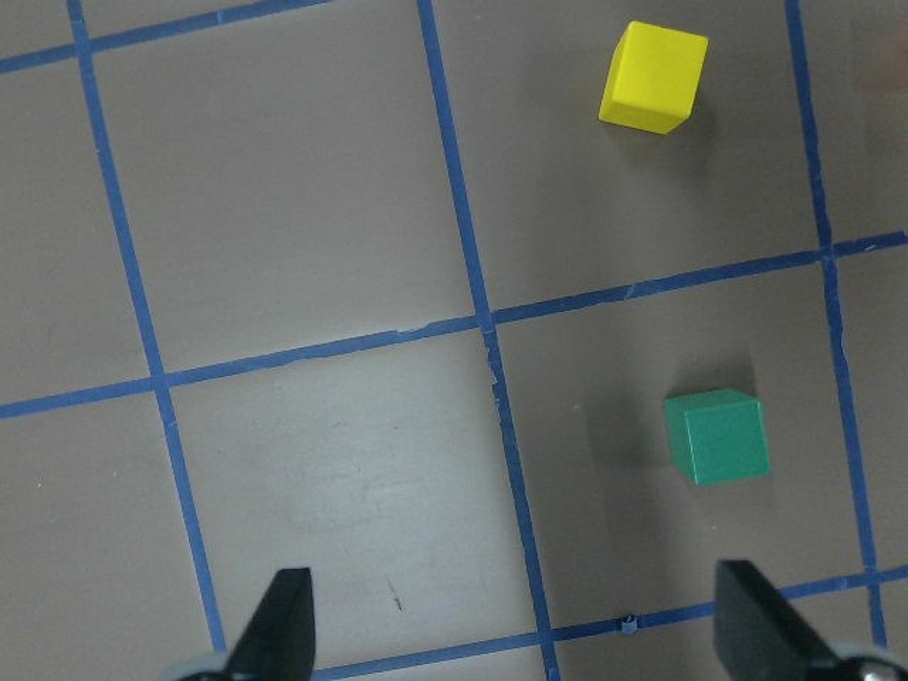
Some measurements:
1. Which side of the frame should the arm head for if it wants to avoid the yellow cube at (657, 63): right or left?
left
2. A curtain is lowered over the photo from its top edge. Which of the green cube at (717, 433) or the yellow cube at (657, 63) gets covered first?
the yellow cube
3. Pulling the yellow cube at (657, 63) to centre it in the picture: is the leading edge its left or right side?
left
